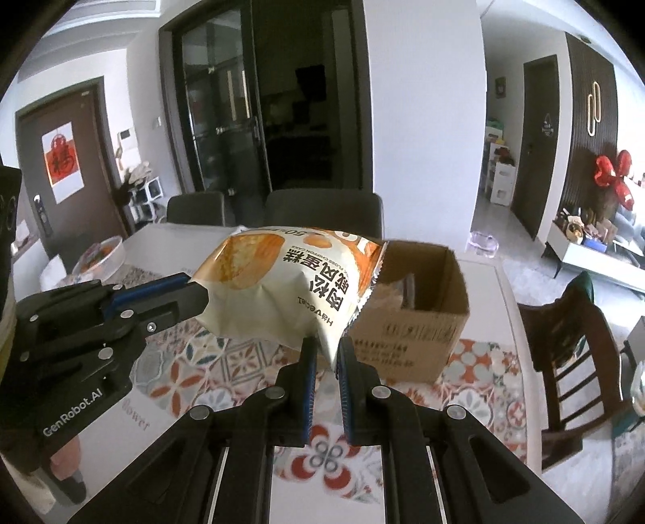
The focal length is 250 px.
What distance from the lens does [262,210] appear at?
5.771 feet

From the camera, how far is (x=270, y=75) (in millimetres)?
1182

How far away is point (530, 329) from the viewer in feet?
1.521

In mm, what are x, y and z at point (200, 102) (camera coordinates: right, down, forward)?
(-950, -1311, 1343)

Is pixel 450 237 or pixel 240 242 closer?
pixel 240 242

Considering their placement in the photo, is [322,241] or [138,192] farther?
[138,192]

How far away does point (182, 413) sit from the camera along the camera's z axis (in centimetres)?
29.8

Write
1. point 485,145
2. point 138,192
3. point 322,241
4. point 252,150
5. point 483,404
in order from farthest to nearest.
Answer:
1. point 485,145
2. point 138,192
3. point 252,150
4. point 483,404
5. point 322,241

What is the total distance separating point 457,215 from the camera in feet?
4.085

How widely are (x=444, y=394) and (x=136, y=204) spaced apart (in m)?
2.504

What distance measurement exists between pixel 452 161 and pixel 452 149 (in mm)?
65

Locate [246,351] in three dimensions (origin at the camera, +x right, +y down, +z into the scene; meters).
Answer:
(-0.138, 0.127, 0.399)

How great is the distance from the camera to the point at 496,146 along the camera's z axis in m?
2.508

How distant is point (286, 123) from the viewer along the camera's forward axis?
141.8 centimetres

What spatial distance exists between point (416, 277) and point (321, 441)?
282 mm

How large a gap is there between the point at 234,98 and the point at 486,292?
5.858ft

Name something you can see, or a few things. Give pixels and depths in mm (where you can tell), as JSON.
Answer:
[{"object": "open cardboard box", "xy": [411, 323], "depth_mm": 249}, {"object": "clear round container", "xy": [101, 258]}, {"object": "wooden chair", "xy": [573, 343]}, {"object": "floral tablecloth", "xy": [202, 371], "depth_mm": 365}]

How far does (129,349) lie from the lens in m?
0.066
